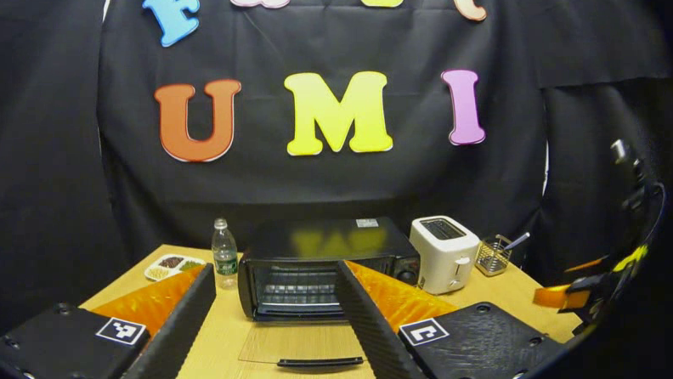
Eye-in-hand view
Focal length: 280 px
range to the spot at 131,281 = 52.0 cm
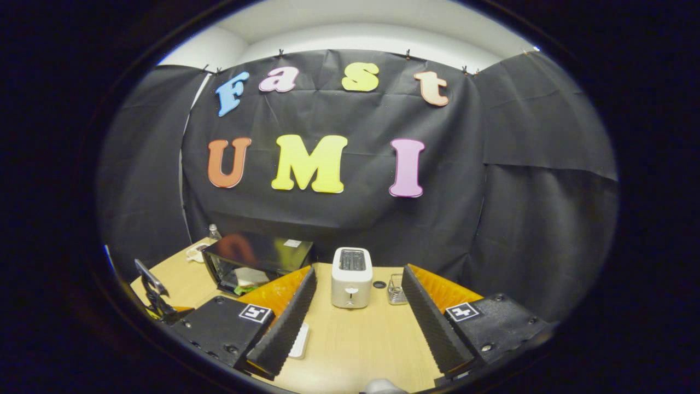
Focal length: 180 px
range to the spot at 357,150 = 77.6 cm
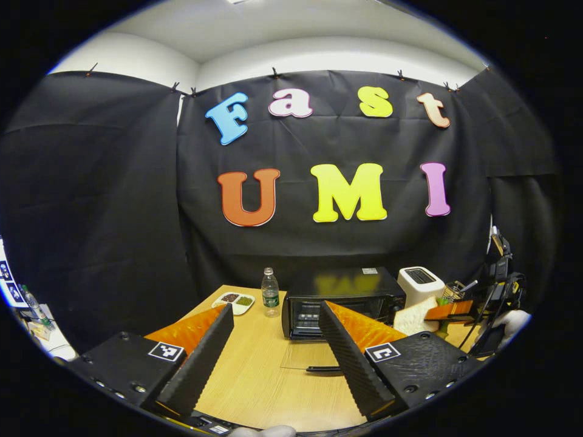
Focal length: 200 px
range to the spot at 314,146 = 83.7 cm
